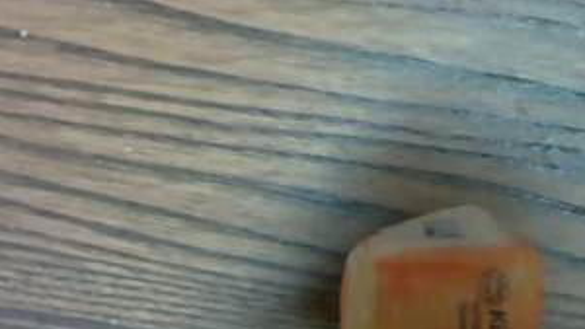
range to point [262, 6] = 13.6 cm
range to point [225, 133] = 13.6 cm
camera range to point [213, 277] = 13.5 cm
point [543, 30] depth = 12.2 cm
